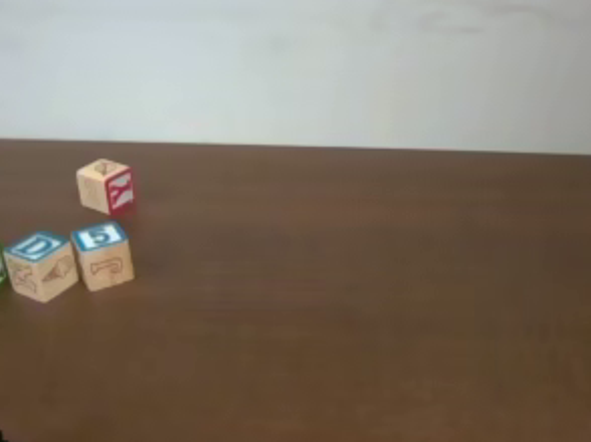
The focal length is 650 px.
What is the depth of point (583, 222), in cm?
50.1
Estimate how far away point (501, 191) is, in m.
0.546
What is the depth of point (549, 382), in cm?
34.7
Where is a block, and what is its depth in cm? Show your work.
Position in the image: (37, 256)
Opposite edges: (11, 282), (72, 251)
Size in the image = √((72 - 11)² + (282 - 251)²) = 68 px
Physical size ≈ 4.3 cm
Depth = focal length · physical size / size in the image = 650 · 4.3 / 68 = 41.1 cm
